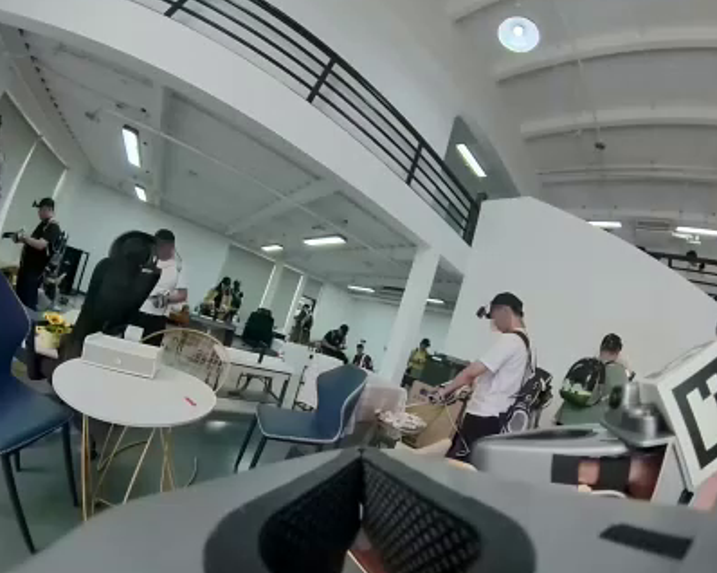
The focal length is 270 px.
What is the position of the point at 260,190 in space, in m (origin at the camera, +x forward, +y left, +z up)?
(3.932, 1.477, 1.481)

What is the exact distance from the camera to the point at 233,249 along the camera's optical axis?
220.39 inches

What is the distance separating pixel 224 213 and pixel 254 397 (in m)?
4.376

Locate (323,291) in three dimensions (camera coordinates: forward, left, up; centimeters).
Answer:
(614.7, 80.1, -9.6)

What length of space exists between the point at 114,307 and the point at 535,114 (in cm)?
685.4

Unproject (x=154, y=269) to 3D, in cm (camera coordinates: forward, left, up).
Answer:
(115.4, 99.6, 10.5)

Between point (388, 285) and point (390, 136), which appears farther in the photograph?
point (388, 285)

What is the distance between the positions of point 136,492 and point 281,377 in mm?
1535

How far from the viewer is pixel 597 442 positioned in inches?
4.61

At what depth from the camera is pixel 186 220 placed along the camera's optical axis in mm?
5119

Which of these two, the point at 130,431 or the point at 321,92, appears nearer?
the point at 130,431

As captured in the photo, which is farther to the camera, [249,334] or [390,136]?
[249,334]

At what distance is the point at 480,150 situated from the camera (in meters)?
4.586

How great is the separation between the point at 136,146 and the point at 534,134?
6.674 metres

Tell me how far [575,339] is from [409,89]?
3.860 m

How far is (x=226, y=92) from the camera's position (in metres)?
1.780

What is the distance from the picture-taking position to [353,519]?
0.083 m

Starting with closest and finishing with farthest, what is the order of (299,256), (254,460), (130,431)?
(254,460)
(130,431)
(299,256)

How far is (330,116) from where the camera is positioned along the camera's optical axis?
101.24 inches

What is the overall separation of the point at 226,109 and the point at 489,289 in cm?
365.7

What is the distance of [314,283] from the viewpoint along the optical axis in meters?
5.944

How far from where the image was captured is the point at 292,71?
2.261 meters

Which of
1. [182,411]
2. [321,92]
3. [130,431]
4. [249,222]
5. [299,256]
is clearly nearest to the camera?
[182,411]
